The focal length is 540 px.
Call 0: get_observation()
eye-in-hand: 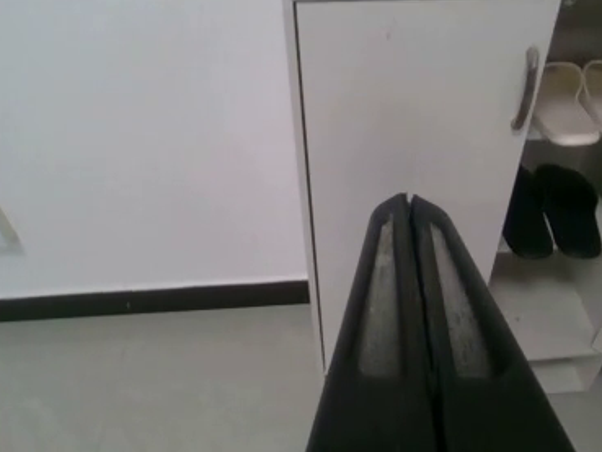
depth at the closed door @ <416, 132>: 64 centimetres
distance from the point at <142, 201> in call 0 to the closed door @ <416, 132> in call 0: 68 centimetres
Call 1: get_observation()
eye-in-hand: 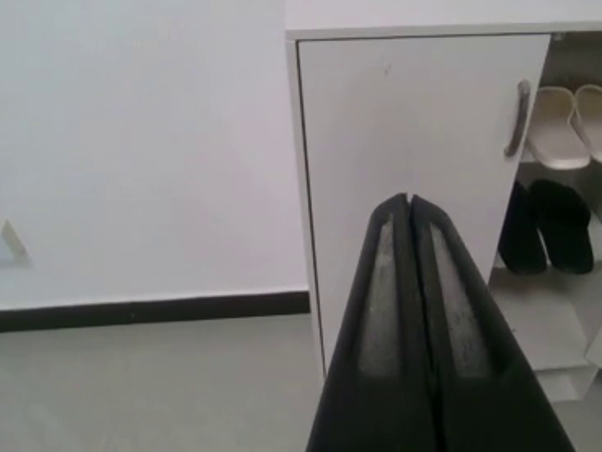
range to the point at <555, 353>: 108 centimetres
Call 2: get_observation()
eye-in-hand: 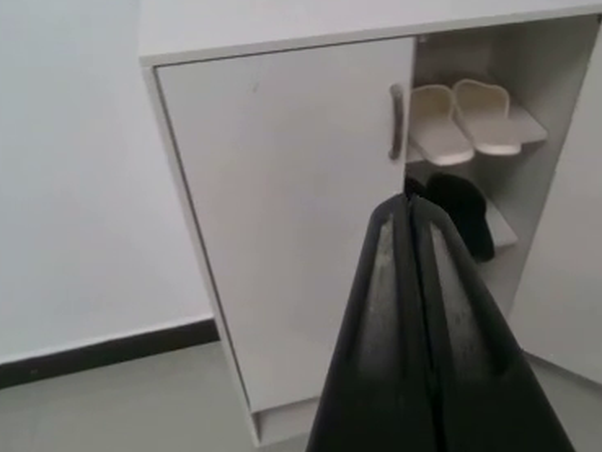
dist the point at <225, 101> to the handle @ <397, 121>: 21 centimetres
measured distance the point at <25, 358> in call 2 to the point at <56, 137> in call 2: 60 centimetres
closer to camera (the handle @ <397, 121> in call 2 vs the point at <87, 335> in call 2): the handle @ <397, 121> in call 2
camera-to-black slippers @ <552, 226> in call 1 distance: 98 centimetres
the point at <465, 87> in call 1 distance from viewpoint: 60 centimetres
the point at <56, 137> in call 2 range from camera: 93 centimetres
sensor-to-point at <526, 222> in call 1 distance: 98 centimetres
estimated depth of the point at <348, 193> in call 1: 70 centimetres
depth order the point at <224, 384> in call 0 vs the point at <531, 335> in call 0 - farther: the point at <224, 384> in call 0
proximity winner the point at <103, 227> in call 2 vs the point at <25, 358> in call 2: the point at <103, 227> in call 2
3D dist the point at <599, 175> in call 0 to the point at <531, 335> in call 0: 36 centimetres
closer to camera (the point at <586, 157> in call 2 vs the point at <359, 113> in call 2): the point at <359, 113> in call 2
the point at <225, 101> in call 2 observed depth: 58 centimetres
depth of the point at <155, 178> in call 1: 110 centimetres
